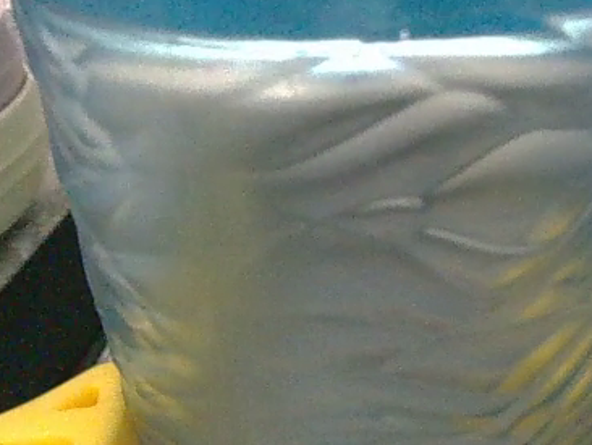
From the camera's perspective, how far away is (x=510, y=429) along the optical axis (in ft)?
0.227

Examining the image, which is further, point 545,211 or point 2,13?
point 2,13

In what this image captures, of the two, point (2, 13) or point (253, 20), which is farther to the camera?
point (2, 13)

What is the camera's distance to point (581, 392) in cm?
7.1

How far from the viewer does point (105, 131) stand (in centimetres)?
6.3

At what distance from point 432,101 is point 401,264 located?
16 millimetres

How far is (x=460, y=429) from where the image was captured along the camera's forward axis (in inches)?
2.69

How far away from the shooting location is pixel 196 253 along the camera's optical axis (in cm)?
6.3

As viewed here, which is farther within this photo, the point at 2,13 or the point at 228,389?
the point at 2,13

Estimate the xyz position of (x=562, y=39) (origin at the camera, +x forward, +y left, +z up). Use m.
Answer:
(0.054, -0.024, 0.016)

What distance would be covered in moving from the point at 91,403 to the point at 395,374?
0.043m

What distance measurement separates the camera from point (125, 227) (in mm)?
66

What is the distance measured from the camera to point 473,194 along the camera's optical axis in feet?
0.188

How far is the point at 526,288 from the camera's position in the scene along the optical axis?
0.062 meters

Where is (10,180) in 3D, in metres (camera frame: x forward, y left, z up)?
(0.296, 0.128, 0.020)

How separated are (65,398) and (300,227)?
0.152 feet

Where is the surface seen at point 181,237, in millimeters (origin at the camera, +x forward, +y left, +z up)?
(63, 11, -1)

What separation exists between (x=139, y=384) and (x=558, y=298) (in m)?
0.048

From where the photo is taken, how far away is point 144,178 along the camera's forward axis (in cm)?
6.2

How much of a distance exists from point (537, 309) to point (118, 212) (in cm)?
4.4

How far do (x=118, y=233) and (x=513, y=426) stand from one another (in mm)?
47
